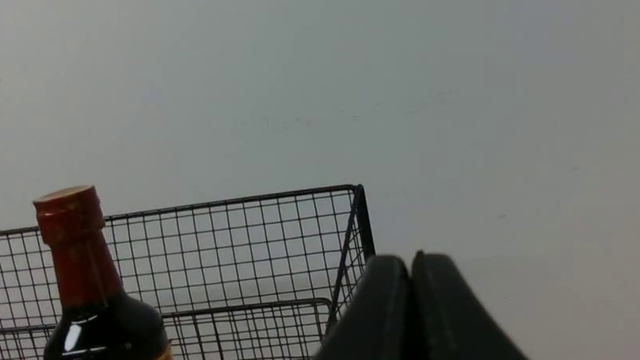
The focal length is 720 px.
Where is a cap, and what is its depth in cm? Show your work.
Pixel: (70, 214)
Opposite edges: (63, 190), (75, 241)
Size in pixels = sqrt((75 - 63)**2 + (241 - 190)**2) = 52 px
Real size ~ 2.8 cm
Depth = focal length * real size / size in pixels = 720 * 2.8 / 52 = 38.8 cm
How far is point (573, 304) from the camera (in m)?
0.624
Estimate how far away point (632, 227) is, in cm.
60.0
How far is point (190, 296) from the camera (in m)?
0.695
